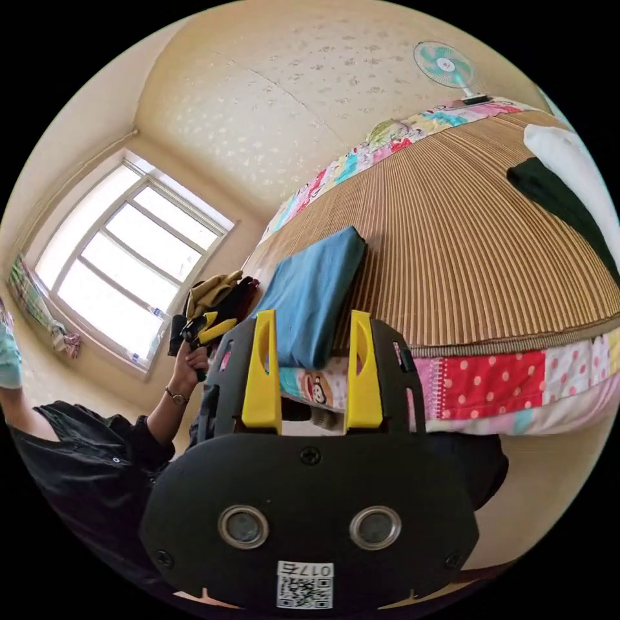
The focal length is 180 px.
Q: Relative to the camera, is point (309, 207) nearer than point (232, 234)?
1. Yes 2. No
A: 1
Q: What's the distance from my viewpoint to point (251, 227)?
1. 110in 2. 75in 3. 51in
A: 2
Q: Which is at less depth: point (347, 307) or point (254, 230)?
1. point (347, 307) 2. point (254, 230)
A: 1
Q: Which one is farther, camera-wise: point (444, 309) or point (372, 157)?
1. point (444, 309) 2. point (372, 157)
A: 2
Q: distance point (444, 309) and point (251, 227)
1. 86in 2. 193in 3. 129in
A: 1
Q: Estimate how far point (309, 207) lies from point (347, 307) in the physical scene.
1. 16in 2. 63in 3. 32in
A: 3
